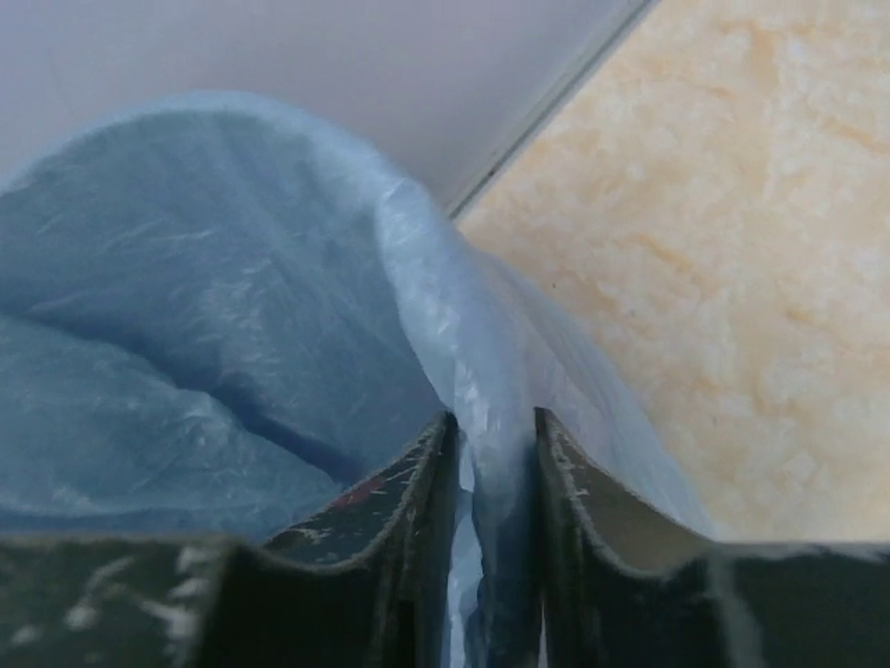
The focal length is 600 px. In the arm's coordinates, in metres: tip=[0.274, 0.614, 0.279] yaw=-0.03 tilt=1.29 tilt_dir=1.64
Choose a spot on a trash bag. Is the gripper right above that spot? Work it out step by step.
Trash bag: pixel (171, 265)
Where the gripper would land: (494, 421)
Error right in the image ≈ -0.123 m
Error up in the image ≈ 0.067 m
Image right, in the arm's axes = (cos(yaw), sin(yaw)) = (cos(-0.03), sin(-0.03)) = (1.000, -0.030)
Image up, in the arm's axes = (-sin(yaw), cos(yaw)) = (0.030, 1.000)
Move = error right × image right + error up × image up = -0.123 × (1.000, -0.030) + 0.067 × (0.030, 1.000) = (-0.121, 0.071) m
Target = tip + move = (0.274, 0.614) + (-0.121, 0.071) = (0.153, 0.685) m
Distance to move = √((-0.121)² + 0.071²) = 0.140 m
Lined up (within 0.02 m)? 0.140 ≥ 0.02, so no
